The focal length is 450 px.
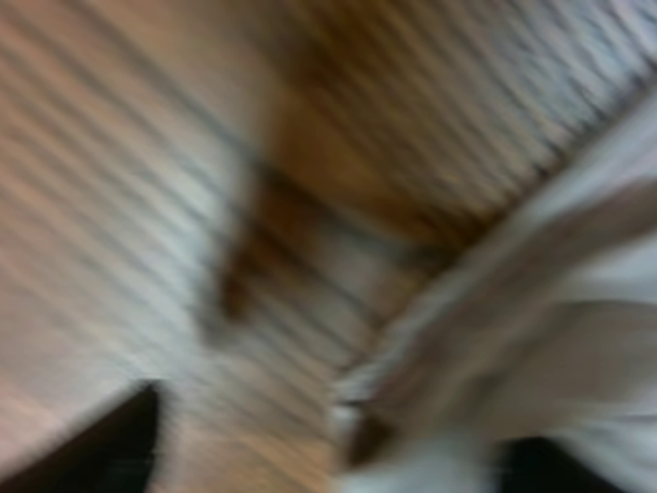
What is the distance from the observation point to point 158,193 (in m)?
0.088

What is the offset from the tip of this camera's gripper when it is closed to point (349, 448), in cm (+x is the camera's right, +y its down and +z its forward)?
(0.8, 1.9, 2.0)

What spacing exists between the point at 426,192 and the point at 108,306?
78 millimetres

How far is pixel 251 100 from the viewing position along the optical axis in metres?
0.076

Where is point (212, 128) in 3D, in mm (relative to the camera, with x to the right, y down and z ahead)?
(-21, -21, 80)

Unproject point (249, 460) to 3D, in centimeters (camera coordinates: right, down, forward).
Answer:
(-2.2, 6.1, 12.5)

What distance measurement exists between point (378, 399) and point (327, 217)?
0.157 feet

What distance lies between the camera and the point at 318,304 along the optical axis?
9.5 cm

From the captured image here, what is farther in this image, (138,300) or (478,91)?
(138,300)

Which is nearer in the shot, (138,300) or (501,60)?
(501,60)

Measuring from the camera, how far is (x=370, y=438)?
0.112 metres

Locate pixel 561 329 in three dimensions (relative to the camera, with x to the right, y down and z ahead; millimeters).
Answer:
(47, 17, 89)

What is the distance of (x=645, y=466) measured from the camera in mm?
103

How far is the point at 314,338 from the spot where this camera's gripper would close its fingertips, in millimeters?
14

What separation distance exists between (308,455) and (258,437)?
1.5 centimetres

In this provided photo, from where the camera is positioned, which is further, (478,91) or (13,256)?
(13,256)

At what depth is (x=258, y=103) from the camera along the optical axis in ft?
0.251

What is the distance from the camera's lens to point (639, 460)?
10.2cm

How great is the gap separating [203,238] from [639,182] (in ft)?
0.259

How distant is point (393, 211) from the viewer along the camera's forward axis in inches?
3.25

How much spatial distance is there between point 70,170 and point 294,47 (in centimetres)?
5.2

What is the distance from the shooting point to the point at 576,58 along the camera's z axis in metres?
0.066

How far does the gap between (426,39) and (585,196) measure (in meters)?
0.037

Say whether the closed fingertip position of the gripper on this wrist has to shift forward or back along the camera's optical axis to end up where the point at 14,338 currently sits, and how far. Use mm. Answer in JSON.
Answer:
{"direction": "forward", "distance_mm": 20}

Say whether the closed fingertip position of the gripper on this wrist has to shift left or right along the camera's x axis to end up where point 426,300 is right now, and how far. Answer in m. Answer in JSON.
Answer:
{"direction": "right", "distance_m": 0.022}
